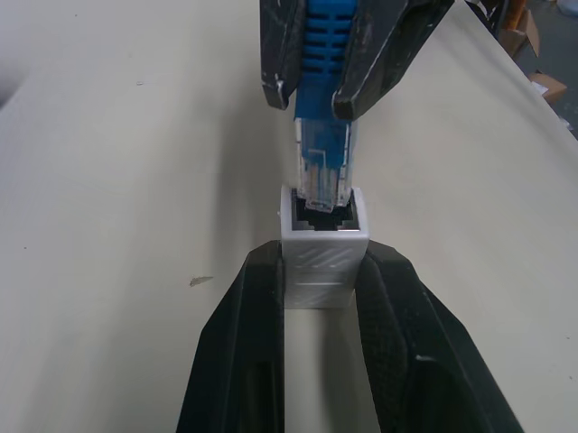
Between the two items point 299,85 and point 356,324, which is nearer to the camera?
point 299,85

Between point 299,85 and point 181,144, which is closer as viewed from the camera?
point 299,85

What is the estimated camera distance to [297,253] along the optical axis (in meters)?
0.09

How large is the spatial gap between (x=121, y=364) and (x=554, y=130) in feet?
0.71

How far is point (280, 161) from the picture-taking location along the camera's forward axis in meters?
0.15

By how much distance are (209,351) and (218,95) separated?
143 millimetres

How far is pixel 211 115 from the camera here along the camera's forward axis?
0.544 ft

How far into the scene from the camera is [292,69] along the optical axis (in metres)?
0.07

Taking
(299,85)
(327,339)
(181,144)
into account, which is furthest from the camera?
(181,144)

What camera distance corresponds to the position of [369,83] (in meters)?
0.06

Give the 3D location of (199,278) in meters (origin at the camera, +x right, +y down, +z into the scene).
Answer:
(-0.028, 0.019, 0.111)

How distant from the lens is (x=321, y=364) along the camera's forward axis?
0.09m

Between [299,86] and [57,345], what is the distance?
3.67 inches

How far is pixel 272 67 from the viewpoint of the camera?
6.5 cm

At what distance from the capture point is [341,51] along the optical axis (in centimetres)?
6.8

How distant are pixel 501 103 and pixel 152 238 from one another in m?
0.19

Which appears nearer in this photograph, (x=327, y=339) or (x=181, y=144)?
(x=327, y=339)

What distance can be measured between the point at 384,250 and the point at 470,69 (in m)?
0.18

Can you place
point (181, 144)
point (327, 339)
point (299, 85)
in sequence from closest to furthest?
1. point (299, 85)
2. point (327, 339)
3. point (181, 144)

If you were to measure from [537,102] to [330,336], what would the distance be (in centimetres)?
18.4

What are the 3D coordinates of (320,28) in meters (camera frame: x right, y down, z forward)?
(0.006, -0.036, 0.067)

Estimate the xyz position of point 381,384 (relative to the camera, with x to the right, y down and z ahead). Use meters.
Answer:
(0.018, 0.033, 0.069)

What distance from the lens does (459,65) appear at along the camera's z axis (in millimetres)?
212
